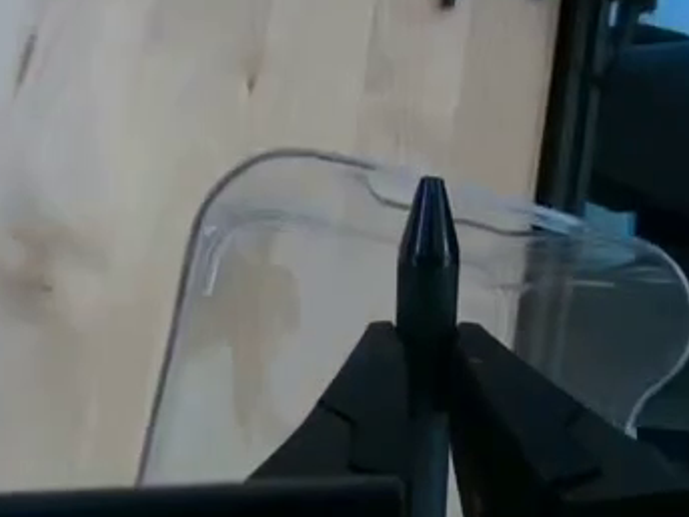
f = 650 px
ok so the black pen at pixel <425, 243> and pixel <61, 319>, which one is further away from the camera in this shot Pixel <61, 319>.
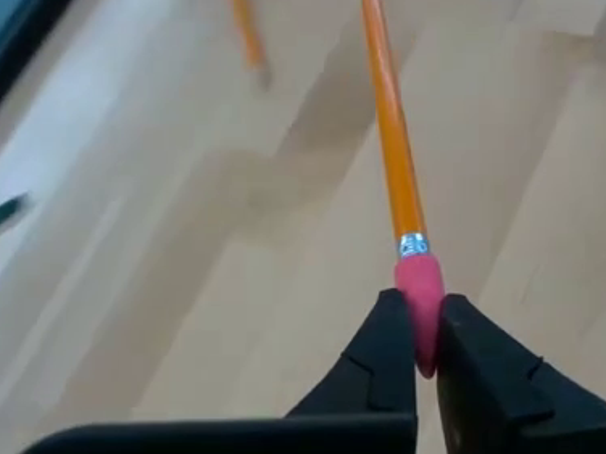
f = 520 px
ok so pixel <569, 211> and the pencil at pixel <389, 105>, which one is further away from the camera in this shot Pixel <569, 211>.
